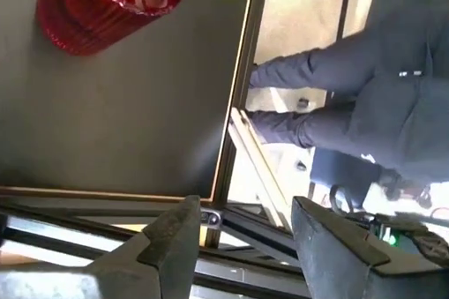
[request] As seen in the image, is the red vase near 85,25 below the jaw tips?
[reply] No.
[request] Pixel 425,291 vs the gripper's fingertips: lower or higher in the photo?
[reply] In the photo, pixel 425,291 appears lower than the gripper's fingertips.
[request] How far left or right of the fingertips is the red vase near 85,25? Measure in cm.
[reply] Maybe 8.6 centimeters to the left.
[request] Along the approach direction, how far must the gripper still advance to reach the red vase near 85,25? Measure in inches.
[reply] 3.0 inches more.
